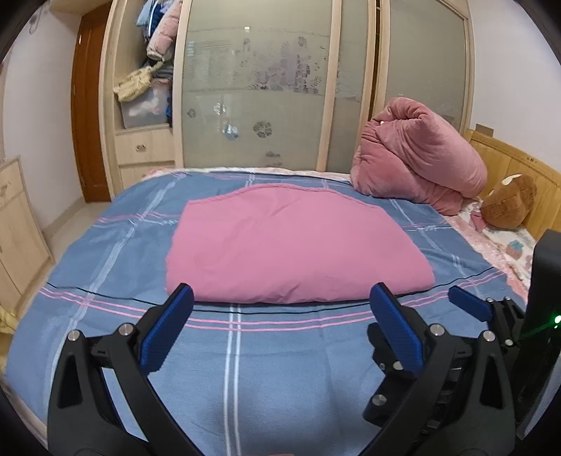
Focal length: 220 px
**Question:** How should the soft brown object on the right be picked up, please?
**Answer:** Grip it gently around its middle

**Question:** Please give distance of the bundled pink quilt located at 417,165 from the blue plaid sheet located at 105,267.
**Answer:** 104.7cm

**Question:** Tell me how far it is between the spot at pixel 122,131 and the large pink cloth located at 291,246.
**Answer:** 125.1cm

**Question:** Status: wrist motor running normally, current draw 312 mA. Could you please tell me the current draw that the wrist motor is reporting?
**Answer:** 312 mA

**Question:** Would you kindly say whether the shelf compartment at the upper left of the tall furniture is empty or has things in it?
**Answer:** It has things in it

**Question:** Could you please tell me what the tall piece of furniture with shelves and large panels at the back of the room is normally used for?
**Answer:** Storing clothes and household items

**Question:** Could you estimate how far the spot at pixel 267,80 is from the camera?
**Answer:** 87.2cm

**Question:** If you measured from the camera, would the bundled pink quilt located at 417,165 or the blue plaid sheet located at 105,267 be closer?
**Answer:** The blue plaid sheet

